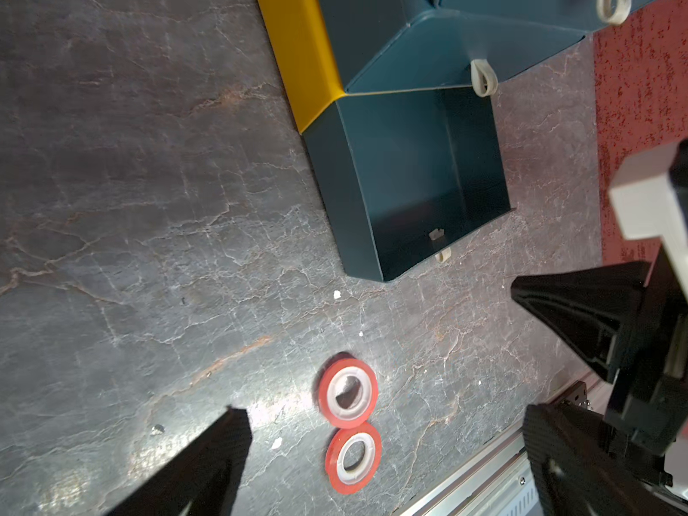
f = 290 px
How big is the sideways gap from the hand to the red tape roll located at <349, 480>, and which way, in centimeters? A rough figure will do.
3 cm to the left.
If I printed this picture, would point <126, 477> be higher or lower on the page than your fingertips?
Lower.
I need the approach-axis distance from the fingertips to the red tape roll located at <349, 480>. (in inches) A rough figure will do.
3 in.
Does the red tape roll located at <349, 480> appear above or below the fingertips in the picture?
Below.
